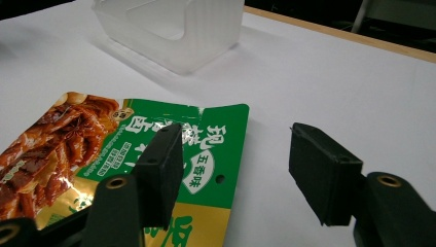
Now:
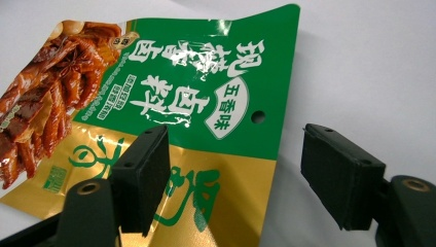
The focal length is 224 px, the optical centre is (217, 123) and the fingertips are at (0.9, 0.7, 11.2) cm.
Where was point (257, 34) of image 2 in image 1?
[221, 120]
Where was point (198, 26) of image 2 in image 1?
[180, 109]
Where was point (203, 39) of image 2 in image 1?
[183, 119]
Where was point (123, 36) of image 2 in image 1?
[120, 110]
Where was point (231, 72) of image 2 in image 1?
[203, 146]
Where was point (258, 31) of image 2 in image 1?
[222, 118]
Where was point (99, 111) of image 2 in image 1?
[99, 169]
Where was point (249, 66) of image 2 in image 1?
[215, 143]
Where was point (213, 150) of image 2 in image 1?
[188, 202]
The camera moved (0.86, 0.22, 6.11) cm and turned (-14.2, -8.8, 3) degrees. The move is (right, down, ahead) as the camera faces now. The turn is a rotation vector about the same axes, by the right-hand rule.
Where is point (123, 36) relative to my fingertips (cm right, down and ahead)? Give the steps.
In image 1: (120, 110)
Lens distortion: small
With the camera's turn undone = (120, 110) rotated by (14.2, 8.8, -3) degrees = (154, 59)
Disparity in x = 154 − 123 = 31 px
Pixels from centre = 154 − 217 = -63 px
Depth = (focal length × move right − pixels from centre × move ahead) / disparity = (224 × 0.86 − (-63) × 6.11) / 31 = (192.64 − (-384.93)) / 31 = 577.57 / 31 = 18.6 cm
Right of the camera = (x − centre x) × depth / focal length = (123 − 217) × 18.6 / 224 = -7.8 cm
Down from the camera = (y − centre y) × depth / focal length = (36 − 123) × 18.6 / 224 = -7.2 cm
From the fingertips = (right, down, depth) − fingertips = (-7.8, -7.2, 18.6) − (0.9, 0.7, 11.2) = (-8.7, -7.9, 7.4) cm
Between the fingers? no
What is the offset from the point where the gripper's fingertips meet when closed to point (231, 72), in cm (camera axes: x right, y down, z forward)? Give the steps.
In image 1: (203, 146)
Lens distortion: small
With the camera's turn undone = (203, 146) rotated by (14.2, 8.8, -3) degrees = (237, 90)
Disparity in y = 90 − 72 = 18 px
Pixels from centre = 90 − 123 = -33 px
Depth = (focal length × move down − pixels from centre × move ahead) / disparity = (224 × 0.22 − (-33) × 6.11) / 18 = (49.28 − (-201.63)) / 18 = 250.91 / 18 = 13.9 cm
Right of the camera = (x − centre x) × depth / focal length = (231 − 217) × 13.9 / 224 = 0.9 cm
Down from the camera = (y − centre y) × depth / focal length = (72 − 123) × 13.9 / 224 = -3.2 cm
From the fingertips = (right, down, depth) − fingertips = (0.9, -3.2, 13.9) − (0.9, 0.7, 11.2) = (0.0, -3.9, 2.7) cm
Between the fingers? no
